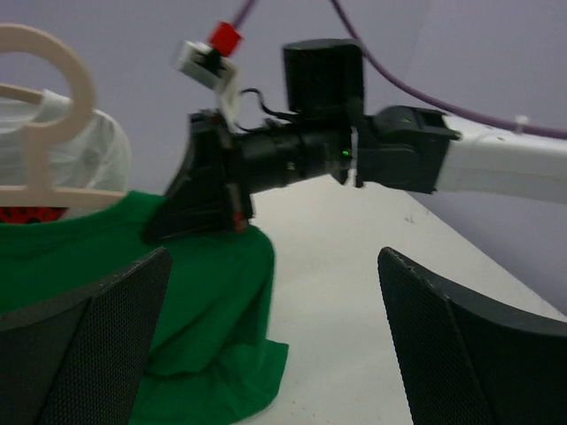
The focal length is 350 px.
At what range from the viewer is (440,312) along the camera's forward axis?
0.096 m

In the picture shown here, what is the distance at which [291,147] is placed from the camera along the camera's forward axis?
0.997 feet

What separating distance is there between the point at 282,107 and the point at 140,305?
0.790 m

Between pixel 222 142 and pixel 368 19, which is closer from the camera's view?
pixel 222 142

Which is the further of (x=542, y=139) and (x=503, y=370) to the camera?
(x=542, y=139)

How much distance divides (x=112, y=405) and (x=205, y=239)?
235mm

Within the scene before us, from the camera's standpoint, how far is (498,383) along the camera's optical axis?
2.88 inches

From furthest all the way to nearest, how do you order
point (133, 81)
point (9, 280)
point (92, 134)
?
point (133, 81), point (92, 134), point (9, 280)

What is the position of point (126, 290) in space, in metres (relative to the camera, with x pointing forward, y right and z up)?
(0.109, -0.052, -0.024)

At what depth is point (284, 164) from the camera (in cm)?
30.5

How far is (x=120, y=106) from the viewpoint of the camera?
656 millimetres

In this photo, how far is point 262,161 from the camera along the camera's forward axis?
0.976ft

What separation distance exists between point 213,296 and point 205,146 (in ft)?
0.549

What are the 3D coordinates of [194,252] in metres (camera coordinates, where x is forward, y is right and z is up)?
(0.336, -0.092, -0.037)

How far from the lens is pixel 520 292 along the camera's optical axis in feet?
2.477

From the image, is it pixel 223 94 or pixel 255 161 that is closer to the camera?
pixel 223 94

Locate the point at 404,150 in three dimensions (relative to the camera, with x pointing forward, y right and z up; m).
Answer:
(0.280, 0.094, 0.053)

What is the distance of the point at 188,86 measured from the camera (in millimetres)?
700

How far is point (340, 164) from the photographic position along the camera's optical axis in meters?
0.325

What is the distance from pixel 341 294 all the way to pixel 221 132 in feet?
1.547

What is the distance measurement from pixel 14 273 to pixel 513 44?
0.968 metres

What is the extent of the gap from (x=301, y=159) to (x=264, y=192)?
1.909 feet

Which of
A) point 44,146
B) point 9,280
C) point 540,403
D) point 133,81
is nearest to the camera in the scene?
point 540,403
